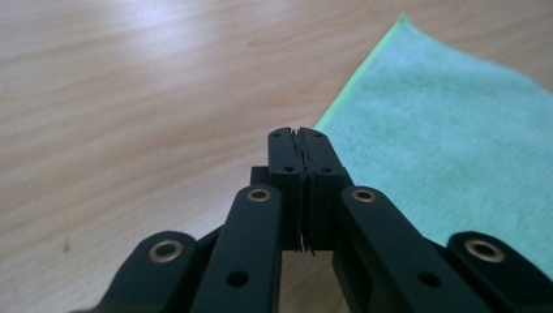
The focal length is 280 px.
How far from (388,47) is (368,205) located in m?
0.195

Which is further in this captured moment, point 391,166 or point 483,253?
point 391,166

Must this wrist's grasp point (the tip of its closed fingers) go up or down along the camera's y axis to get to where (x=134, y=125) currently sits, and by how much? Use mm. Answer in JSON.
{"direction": "up", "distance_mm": 19}

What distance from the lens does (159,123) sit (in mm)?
159

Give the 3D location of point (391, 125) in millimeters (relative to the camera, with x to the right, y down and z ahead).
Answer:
(75, -20, 184)

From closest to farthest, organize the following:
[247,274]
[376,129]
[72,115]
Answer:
[247,274] → [72,115] → [376,129]

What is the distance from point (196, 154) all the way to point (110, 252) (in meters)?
0.060

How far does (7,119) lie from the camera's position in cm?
14.7

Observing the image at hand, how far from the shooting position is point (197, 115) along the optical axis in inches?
6.52

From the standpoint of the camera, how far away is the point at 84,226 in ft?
0.410

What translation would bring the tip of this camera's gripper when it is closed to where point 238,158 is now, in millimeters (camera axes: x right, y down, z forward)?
(-31, -1, 43)

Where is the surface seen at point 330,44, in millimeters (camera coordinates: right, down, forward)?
(42, -87, 219)

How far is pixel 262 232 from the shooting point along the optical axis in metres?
0.065

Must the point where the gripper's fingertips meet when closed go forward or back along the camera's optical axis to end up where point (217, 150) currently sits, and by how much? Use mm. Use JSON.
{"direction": "forward", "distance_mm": 44}

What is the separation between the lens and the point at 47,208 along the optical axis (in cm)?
12.7

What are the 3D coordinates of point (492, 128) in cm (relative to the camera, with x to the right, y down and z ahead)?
(15.1, -2.0, 19.6)

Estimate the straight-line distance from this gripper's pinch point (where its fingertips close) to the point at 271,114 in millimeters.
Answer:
70

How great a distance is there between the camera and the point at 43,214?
0.411 ft

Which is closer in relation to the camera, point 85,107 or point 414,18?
point 85,107

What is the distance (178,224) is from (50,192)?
6.1 centimetres

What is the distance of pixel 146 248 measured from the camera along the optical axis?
0.062m

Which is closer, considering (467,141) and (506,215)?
(506,215)

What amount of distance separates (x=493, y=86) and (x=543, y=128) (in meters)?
0.045

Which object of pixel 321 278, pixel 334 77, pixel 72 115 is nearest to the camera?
pixel 321 278

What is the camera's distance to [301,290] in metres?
0.124

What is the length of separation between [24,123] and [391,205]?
0.181 meters

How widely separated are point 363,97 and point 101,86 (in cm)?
16.6
